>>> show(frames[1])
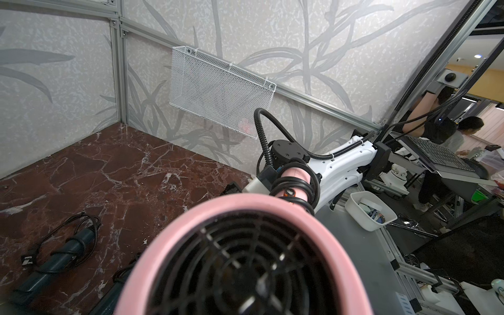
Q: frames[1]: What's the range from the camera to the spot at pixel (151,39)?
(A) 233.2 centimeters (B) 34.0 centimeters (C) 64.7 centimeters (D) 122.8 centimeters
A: C
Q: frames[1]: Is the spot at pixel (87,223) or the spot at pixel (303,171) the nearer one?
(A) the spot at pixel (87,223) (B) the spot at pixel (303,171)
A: B
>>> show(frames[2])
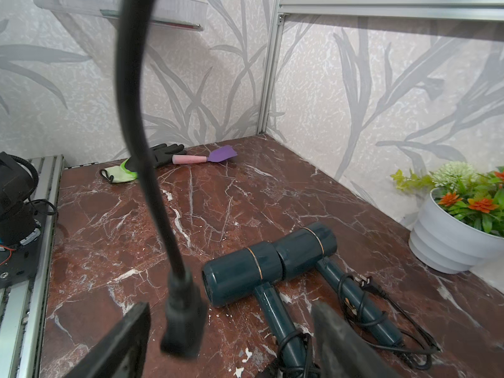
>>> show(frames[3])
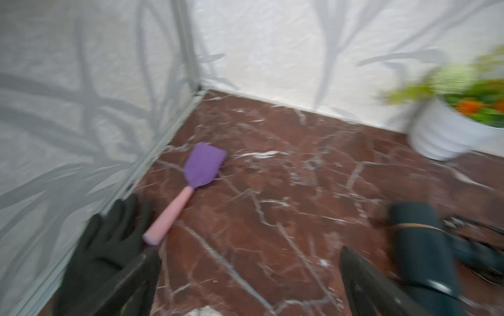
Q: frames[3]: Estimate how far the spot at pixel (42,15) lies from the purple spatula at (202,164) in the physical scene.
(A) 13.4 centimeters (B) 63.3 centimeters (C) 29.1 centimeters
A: C
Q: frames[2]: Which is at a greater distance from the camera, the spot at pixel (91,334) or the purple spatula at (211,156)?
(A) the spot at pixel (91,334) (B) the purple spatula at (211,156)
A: B
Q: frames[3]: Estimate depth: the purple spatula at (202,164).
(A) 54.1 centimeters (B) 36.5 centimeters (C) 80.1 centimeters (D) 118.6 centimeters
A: B
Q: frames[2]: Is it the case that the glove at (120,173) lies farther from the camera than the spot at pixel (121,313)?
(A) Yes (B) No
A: A
